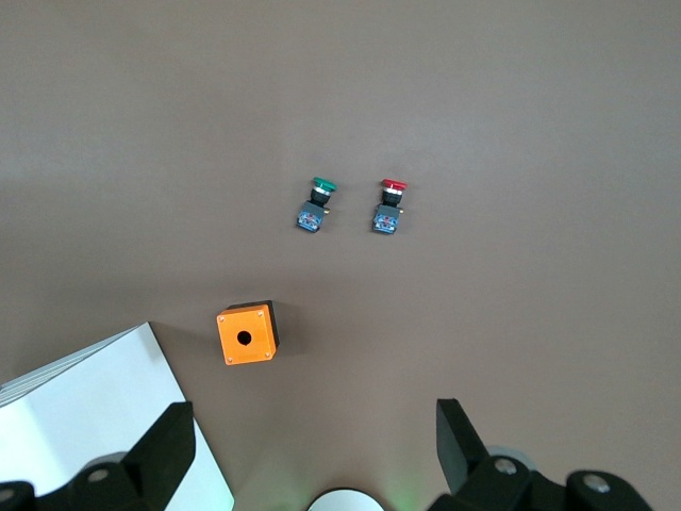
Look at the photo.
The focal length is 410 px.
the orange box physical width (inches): 3.3
